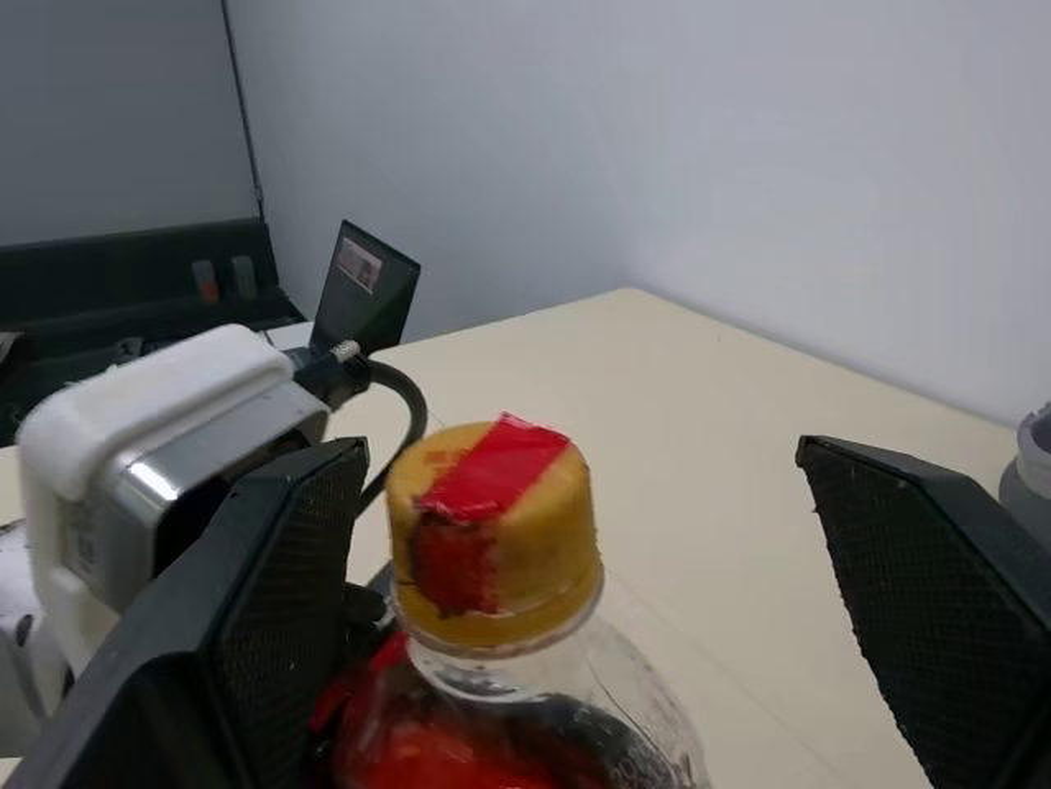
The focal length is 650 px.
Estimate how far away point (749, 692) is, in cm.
31.7
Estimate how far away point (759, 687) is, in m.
0.318
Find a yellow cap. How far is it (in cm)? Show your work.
Pixel: (498, 582)
Edge pixels: (391, 544), (593, 524)
Apparent size = sqrt((593 - 391)^2 + (544 - 524)^2) = 203 px
Physical size ≈ 2.7 cm
Distance = focal length * physical size / apparent size = 650 * 2.7 / 203 = 8.6 cm
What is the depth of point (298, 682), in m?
0.073
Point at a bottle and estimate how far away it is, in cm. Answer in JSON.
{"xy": [509, 689], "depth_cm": 9.0}
